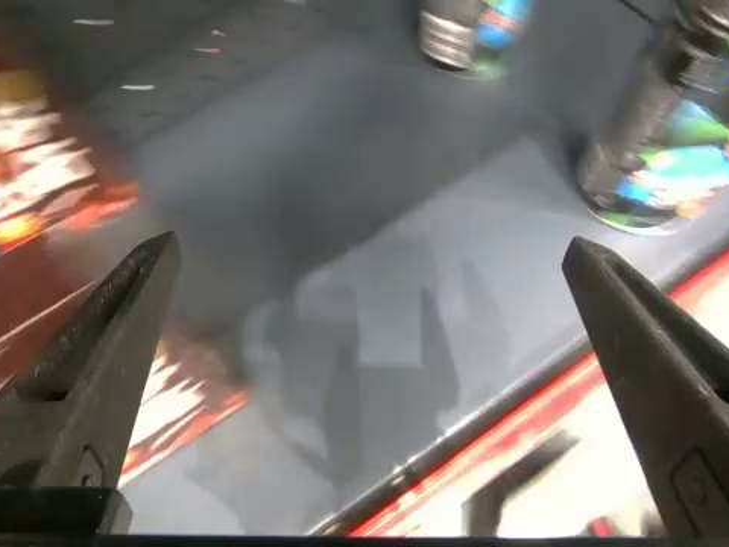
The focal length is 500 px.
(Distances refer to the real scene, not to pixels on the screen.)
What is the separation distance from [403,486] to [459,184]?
185 mm

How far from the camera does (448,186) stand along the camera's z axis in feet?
1.064

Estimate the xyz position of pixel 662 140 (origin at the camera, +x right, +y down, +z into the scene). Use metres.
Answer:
(0.137, -0.061, 0.237)

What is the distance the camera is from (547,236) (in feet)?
1.003

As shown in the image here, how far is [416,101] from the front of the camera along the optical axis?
0.353 meters

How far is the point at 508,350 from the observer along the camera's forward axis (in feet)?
0.917

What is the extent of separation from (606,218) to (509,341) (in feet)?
0.315

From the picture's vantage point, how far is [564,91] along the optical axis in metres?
0.348

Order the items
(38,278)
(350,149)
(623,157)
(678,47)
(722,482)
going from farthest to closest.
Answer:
(350,149), (623,157), (678,47), (38,278), (722,482)

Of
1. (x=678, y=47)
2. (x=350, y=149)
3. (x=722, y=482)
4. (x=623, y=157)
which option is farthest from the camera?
(x=350, y=149)

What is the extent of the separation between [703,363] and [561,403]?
0.192 m

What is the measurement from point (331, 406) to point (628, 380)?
19.3 cm

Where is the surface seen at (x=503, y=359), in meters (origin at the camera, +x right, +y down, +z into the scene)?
(0.077, 0.047, 0.278)

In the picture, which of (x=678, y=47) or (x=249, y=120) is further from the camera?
(x=249, y=120)

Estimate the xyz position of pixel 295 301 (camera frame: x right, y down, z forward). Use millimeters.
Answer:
(-41, 17, 300)

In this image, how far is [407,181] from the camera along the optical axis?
32.8 centimetres

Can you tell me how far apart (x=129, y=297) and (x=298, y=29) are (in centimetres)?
33.0

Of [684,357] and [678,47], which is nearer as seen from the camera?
[684,357]

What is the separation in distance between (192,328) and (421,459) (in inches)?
6.03

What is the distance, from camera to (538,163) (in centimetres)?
32.6

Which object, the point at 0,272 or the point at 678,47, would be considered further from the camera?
the point at 678,47

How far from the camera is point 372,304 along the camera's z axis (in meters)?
0.296

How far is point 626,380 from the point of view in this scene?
102mm
